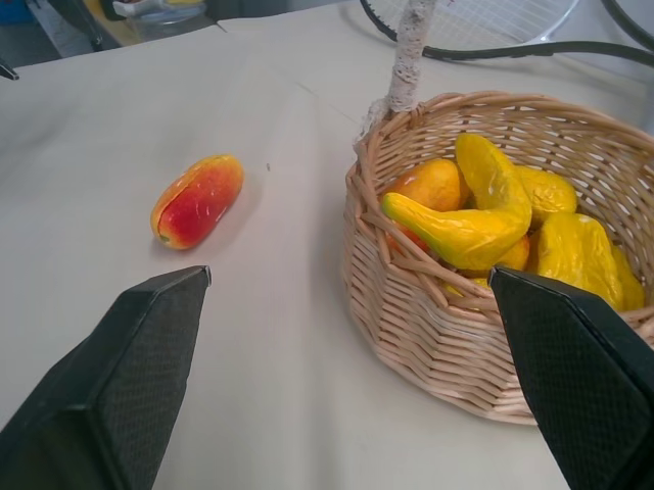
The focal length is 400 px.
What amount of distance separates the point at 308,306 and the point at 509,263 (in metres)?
0.14

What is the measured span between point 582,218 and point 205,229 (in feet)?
0.88

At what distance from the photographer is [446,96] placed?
285 mm

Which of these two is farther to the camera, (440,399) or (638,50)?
(638,50)

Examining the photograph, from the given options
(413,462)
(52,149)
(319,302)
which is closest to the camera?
(413,462)

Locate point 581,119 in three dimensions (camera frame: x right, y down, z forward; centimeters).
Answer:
(18.2, -8.6, 28.0)

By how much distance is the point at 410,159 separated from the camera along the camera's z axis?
0.30 m

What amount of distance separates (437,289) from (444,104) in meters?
0.16

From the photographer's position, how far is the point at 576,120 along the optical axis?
0.28 meters

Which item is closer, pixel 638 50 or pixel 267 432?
pixel 267 432

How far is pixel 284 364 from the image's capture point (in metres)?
0.25

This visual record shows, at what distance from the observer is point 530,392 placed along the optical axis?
0.08 metres

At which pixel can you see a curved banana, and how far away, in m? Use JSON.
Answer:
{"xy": [465, 230], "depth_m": 0.211}

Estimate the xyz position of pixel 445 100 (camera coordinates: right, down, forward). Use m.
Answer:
(0.087, -0.100, 0.284)

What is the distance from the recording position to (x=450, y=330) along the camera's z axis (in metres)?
0.20

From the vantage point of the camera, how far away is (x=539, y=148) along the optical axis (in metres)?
0.30

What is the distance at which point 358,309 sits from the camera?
0.25 metres

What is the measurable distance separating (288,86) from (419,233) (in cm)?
36.7
